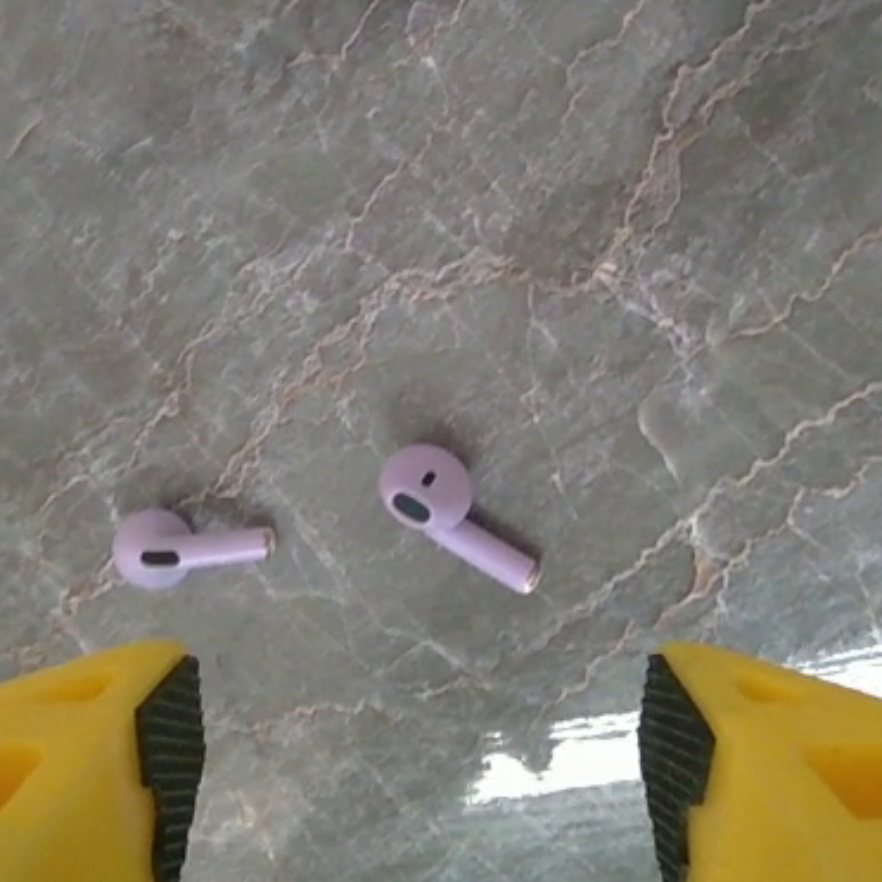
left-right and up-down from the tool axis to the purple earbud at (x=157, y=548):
4.9 cm to the left, then 3.9 cm down.
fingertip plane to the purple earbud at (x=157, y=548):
6.9 cm.
